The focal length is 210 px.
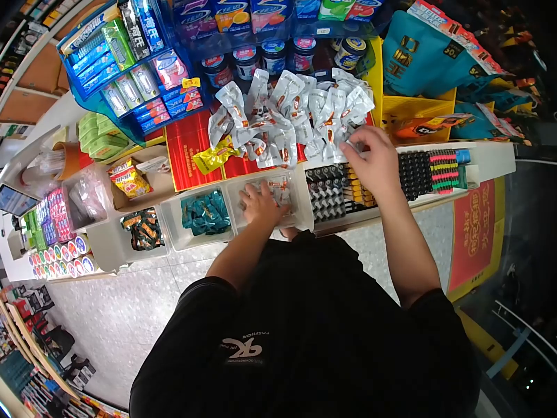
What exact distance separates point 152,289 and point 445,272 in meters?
2.527

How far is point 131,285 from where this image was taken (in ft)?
4.327

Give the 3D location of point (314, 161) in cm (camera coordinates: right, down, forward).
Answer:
(7.0, -9.2, 40.6)

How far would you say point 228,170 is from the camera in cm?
40.1

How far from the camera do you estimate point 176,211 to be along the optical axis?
0.648 m

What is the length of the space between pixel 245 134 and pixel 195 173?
126mm

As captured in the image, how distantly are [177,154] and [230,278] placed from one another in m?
0.263

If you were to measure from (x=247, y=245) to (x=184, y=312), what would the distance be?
0.616ft

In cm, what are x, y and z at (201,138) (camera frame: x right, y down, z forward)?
(-14.8, -14.0, 38.3)

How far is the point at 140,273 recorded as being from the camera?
1313 mm

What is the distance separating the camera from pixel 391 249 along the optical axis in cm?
34.9

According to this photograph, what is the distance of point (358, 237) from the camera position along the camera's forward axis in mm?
1391

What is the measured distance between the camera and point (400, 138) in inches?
18.66

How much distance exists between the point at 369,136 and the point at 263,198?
32.5 cm

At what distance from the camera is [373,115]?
1.308 ft

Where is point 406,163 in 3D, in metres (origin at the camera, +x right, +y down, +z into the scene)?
(0.285, -0.103, 0.406)

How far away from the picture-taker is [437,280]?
29.3 centimetres
